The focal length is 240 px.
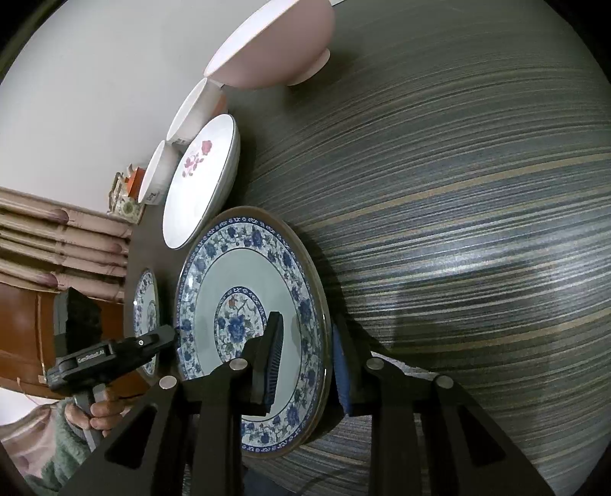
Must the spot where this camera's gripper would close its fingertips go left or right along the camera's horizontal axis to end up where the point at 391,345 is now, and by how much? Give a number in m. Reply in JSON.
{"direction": "right", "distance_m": 0.039}

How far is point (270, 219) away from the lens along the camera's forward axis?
146mm

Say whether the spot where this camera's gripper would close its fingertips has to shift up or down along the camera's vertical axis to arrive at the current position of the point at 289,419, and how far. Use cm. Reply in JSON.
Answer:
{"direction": "down", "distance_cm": 6.4}

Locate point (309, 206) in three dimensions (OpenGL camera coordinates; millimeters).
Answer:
(1, 33, -149)

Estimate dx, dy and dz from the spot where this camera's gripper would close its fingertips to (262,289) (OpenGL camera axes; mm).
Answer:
(-32, 14, -31)

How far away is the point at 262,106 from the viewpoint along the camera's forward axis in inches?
8.85

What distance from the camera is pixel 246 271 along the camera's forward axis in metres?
0.173

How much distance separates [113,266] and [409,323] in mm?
1267

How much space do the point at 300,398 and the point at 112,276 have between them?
1.223 meters

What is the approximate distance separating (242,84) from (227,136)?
0.258ft

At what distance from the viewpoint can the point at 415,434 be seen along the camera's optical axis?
0.043m

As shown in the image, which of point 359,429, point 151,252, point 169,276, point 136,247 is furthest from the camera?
point 136,247

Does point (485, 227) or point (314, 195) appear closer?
point (485, 227)

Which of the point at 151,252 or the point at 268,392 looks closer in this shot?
the point at 268,392

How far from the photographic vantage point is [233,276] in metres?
0.183

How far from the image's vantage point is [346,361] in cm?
7.9

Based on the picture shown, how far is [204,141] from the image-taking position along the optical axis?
0.890 ft

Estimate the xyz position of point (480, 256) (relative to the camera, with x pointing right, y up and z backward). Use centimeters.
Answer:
(7.4, 0.0, -8.2)

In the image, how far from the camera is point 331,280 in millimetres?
130

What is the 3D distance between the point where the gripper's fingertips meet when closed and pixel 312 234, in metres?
0.053

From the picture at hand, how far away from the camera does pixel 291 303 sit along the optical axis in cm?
14.0

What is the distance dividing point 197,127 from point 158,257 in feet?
0.758

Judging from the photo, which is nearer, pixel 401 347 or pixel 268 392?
pixel 268 392

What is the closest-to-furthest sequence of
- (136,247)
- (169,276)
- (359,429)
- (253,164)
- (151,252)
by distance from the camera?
(359,429) → (253,164) → (169,276) → (151,252) → (136,247)

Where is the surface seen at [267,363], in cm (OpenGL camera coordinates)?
(-1.5, -4.0, -8.2)

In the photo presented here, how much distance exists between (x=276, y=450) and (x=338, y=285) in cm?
11.6
